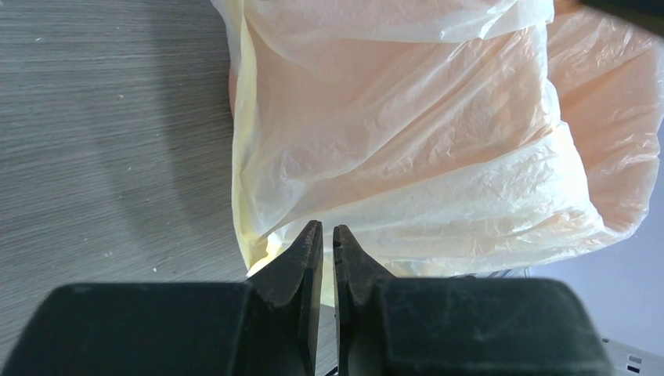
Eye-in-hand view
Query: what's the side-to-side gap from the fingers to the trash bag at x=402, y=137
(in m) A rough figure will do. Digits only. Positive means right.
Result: 0.04
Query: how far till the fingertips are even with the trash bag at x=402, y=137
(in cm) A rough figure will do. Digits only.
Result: 6
